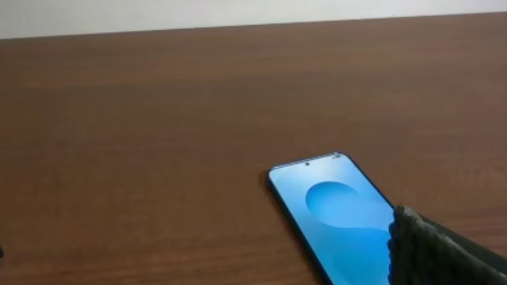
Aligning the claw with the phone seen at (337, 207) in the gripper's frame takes 10.7 cm to the right and 14.8 cm down.
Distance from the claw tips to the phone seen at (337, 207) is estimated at 25.1 cm.
